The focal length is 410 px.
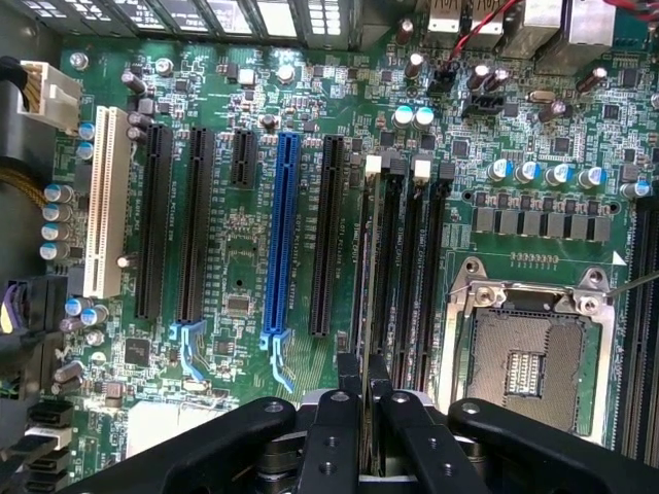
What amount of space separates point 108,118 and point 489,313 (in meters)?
0.192

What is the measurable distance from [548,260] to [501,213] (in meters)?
0.031

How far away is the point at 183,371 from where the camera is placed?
0.194 m

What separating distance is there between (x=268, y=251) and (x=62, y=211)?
0.098 m

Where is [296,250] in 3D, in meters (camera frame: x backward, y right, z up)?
(-0.190, -0.015, 0.001)

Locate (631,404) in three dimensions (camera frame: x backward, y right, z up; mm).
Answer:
(-183, 138, -70)

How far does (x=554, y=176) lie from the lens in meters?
0.177

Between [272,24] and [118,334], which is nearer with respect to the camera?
[272,24]

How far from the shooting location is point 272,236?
181mm

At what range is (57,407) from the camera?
0.192 metres

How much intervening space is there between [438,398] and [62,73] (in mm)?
225

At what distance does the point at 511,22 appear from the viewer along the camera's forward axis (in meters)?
0.166

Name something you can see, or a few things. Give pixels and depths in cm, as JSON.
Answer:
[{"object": "bare processor socket", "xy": [530, 355], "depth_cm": 18.4}, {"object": "white latch", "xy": [374, 162], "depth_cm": 17.0}]

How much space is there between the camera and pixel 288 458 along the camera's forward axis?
3.87 inches

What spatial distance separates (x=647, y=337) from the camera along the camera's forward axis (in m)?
0.182

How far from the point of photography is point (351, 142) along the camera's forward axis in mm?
188
